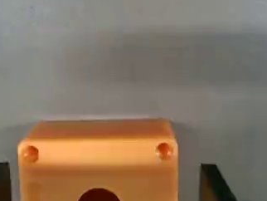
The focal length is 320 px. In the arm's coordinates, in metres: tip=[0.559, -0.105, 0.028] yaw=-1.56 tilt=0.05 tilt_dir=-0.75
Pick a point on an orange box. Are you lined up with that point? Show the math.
Orange box: pixel (98, 188)
Where the gripper would land: (107, 168)
Offset right in the picture ≈ -0.004 m
Offset up in the picture ≈ -0.011 m
Picture right, in the arm's axes = (cos(yaw), sin(yaw)) = (cos(-1.56), sin(-1.56)) = (0.011, -1.000)
Picture up, in the arm's axes = (-sin(yaw), cos(yaw)) = (1.000, 0.011)
Move = offset right · picture right + offset up · picture up = -0.004 · (0.011, -1.000) + (-0.011) · (1.000, 0.011) = (-0.011, 0.004) m
Target = tip + move = (0.559, -0.105) + (-0.011, 0.004) = (0.548, -0.101) m
Distance to move = √((-0.011)² + 0.004²) = 0.012 m
Lined up (within 0.02 m)? 0.012 < 0.02, so yes
